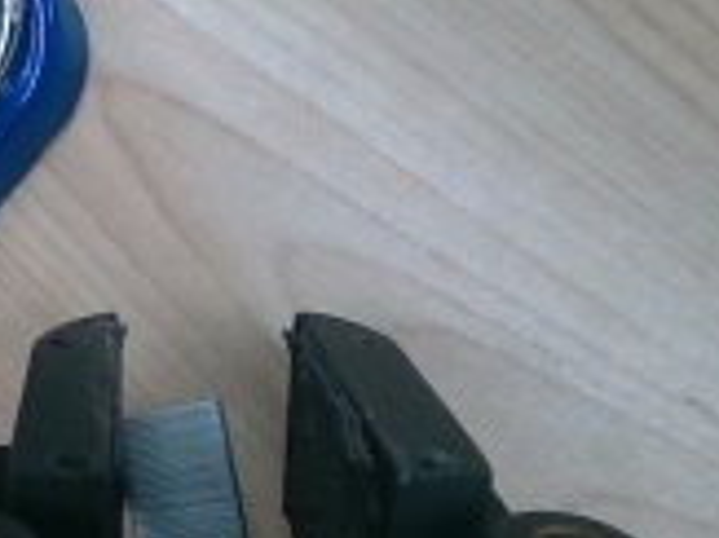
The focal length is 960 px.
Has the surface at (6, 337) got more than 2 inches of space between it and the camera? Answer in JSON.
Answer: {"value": true}
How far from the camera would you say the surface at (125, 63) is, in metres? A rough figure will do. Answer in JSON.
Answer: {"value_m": 0.12}
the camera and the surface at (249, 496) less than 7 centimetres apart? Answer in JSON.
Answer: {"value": false}
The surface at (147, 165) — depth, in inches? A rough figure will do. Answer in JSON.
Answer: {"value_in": 5}
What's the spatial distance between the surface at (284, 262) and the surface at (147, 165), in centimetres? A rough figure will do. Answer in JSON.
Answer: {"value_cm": 2}
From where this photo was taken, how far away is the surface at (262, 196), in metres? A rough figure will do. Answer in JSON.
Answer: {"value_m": 0.12}
